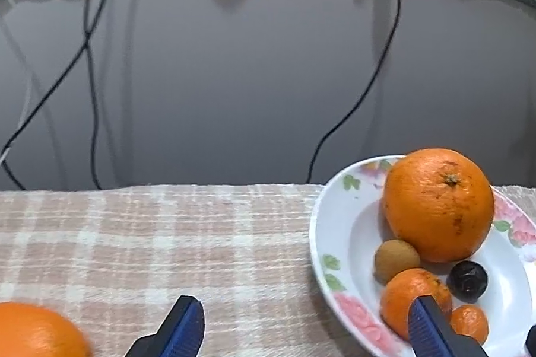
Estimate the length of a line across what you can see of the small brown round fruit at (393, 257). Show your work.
True span: about 2.5 cm
Endpoints: (374, 267), (414, 248)
Span in pixels = sqrt((414 - 374)^2 + (267 - 248)^2) = 44 px
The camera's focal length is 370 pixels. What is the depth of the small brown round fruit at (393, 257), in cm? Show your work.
Distance from the camera = focal length * true span / span in pixels = 370 * 2.5 / 44 = 21.0 cm
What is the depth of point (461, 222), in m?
0.190
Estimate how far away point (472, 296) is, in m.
0.203
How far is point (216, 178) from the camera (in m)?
0.426
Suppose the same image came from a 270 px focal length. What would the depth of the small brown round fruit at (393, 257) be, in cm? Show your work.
Distance from the camera = focal length * true span / span in pixels = 270 * 2.5 / 44 = 15.3 cm
